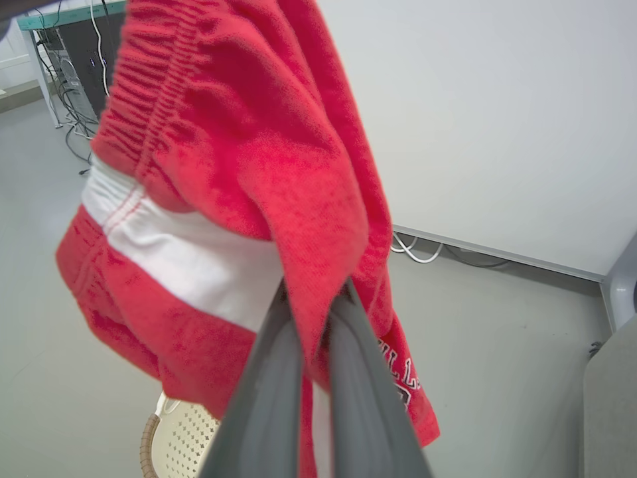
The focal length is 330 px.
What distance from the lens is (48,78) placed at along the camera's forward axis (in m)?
1.480

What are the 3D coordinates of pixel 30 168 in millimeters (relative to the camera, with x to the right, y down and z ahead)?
(-1204, -295, 1303)

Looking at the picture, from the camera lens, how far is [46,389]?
601 millimetres

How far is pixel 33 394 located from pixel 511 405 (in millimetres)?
871

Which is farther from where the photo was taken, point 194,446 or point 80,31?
point 80,31

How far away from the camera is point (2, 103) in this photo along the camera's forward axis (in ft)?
6.017

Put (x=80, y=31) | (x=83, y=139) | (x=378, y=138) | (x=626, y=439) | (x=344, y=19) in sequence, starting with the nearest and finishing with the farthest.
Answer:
(x=626, y=439)
(x=344, y=19)
(x=378, y=138)
(x=80, y=31)
(x=83, y=139)

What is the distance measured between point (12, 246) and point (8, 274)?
13.6cm

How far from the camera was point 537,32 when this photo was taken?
456 millimetres

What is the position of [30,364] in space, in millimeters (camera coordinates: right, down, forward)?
(-593, 259, 642)

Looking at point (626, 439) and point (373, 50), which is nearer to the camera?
point (626, 439)

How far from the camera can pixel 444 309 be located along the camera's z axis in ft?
2.263

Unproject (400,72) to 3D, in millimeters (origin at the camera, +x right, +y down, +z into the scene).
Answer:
(147, -300, 577)

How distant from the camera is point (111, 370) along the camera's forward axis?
62.3cm

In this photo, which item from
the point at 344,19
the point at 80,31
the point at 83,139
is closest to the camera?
the point at 344,19

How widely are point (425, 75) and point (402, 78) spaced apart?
4.1cm

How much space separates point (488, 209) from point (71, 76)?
1.785 m

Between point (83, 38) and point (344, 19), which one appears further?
point (83, 38)

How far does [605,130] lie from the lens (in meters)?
0.489

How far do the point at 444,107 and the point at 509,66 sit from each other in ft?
0.381

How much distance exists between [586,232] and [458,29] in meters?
0.437

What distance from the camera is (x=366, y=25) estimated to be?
21.87 inches

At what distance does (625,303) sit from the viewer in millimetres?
589
